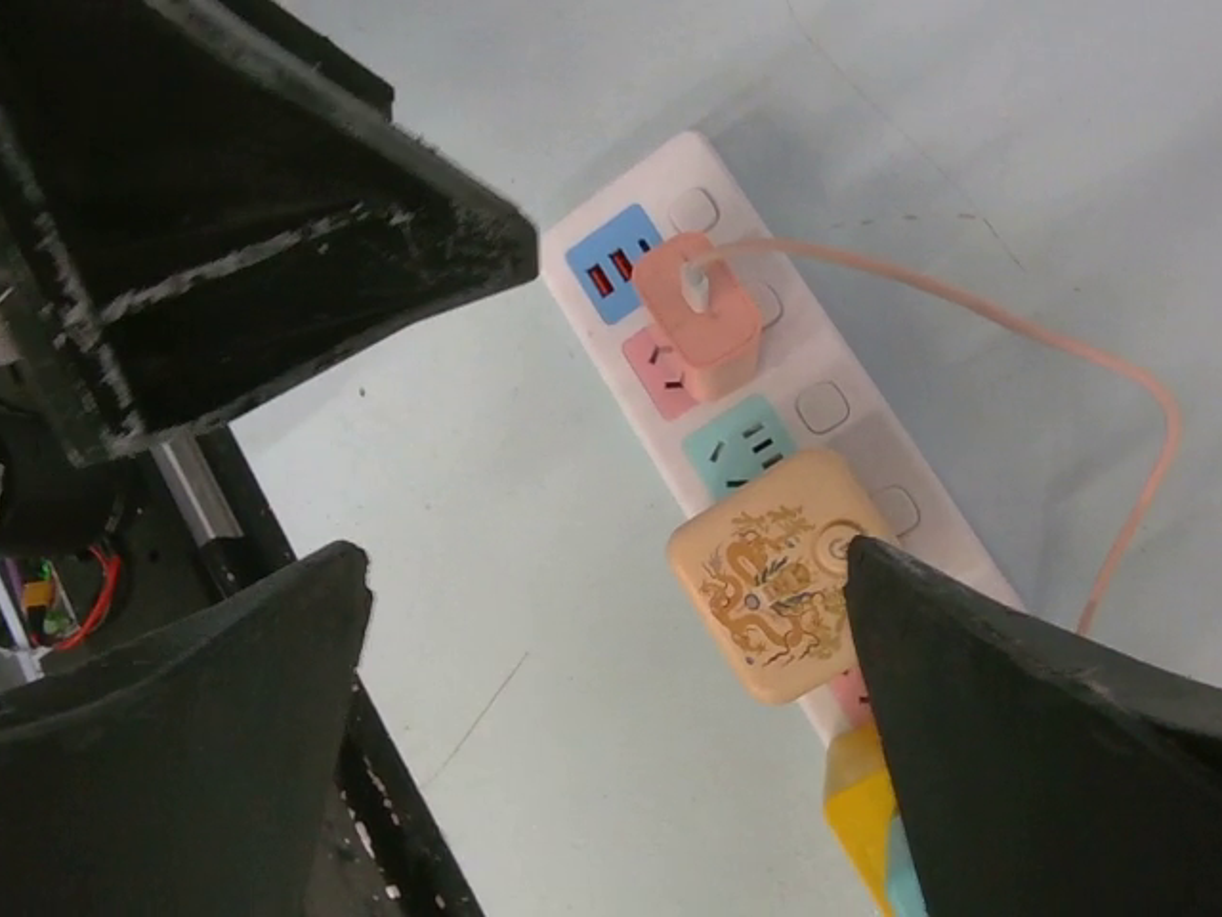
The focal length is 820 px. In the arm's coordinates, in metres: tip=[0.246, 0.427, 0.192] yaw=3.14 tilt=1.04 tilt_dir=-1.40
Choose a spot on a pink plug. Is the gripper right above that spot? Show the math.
Pink plug: pixel (697, 308)
Going straight down, the gripper lands at: (694, 559)
Gap right in the image: about 0.001 m
Gap up in the image: about 0.075 m
Image right, in the arm's axes = (cos(yaw), sin(yaw)) = (cos(3.14), sin(3.14)) = (-1.000, 0.002)
Image up, in the arm's axes = (-sin(yaw), cos(yaw)) = (-0.002, -1.000)
Move = gap right * image right + gap up * image up = 0.001 * (-1.000, 0.002) + 0.075 * (-0.002, -1.000) = (-0.001, -0.075) m
Target = tip + move = (0.246, 0.427) + (-0.001, -0.075) = (0.245, 0.352) m
Length of the move = sqrt((-0.001)^2 + (-0.075)^2) = 0.075 m
Lined up (within 0.02 m)? 0.075 >= 0.02, so no
